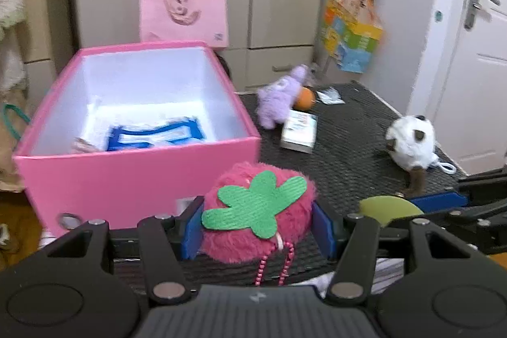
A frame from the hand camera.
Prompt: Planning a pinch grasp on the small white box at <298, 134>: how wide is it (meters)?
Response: Looks like 0.047m.

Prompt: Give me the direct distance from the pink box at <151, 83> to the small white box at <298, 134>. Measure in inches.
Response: 9.8in

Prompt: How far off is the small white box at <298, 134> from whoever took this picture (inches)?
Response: Looks like 16.5in.

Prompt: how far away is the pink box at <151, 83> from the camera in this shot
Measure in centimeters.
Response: I'd say 47.3cm.

